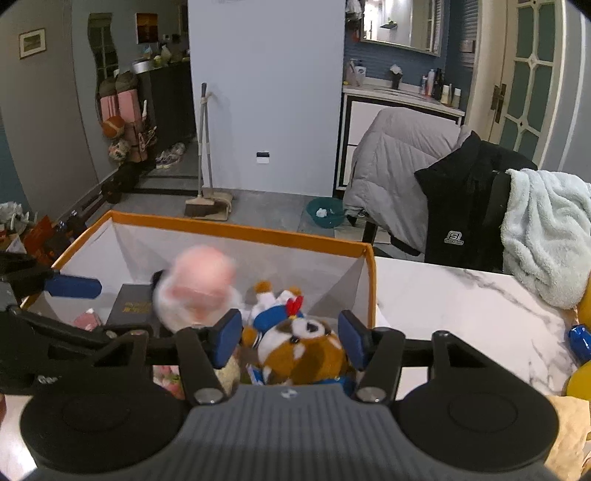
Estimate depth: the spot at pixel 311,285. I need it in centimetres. Around 27.4 centimetres.
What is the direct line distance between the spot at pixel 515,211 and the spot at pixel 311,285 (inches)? It's about 15.9 inches.
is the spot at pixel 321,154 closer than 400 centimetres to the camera Yes
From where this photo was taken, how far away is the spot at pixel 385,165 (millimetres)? Roughly 668 millimetres from the viewpoint.
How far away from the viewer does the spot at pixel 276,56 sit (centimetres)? Around 125.2 centimetres.
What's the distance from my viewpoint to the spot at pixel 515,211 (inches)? The depth is 14.5 inches.
